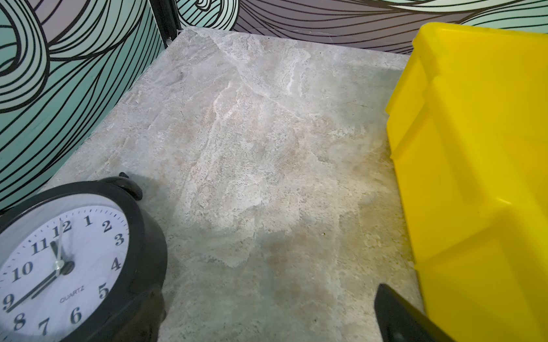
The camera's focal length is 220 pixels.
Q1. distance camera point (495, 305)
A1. around 9.9 cm

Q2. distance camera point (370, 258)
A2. around 17.4 cm

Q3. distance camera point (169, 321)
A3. around 14.5 cm

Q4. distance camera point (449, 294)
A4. around 12.9 cm

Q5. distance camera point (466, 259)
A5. around 11.5 cm

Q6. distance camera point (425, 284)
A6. around 15.3 cm

